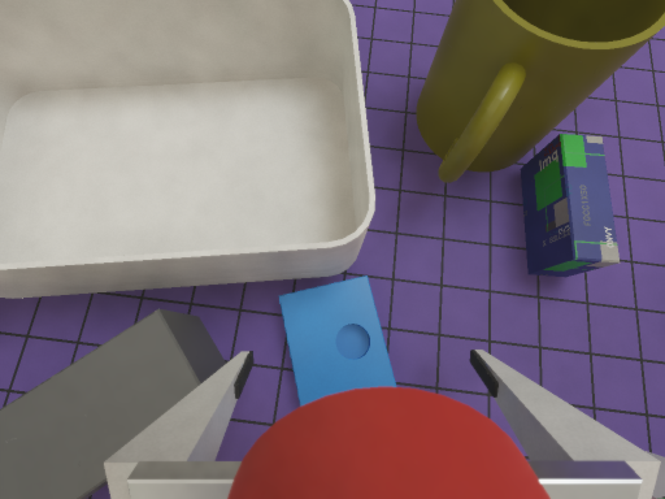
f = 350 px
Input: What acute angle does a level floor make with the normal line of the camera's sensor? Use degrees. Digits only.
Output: 75
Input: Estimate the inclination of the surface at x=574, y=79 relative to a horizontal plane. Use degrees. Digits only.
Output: 90
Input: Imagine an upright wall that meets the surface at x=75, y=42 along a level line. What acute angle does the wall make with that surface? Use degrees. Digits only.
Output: 0
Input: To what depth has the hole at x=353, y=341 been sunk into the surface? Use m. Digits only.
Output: 0.006
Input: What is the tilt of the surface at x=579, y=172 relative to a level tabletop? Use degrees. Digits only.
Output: 0
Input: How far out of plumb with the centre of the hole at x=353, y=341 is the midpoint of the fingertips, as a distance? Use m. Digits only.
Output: 0.006
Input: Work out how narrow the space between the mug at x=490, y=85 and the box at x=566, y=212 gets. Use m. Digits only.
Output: 0.004
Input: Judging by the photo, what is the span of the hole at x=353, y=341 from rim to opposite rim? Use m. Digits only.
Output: 0.017
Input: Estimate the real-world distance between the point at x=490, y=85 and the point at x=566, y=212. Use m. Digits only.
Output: 0.067
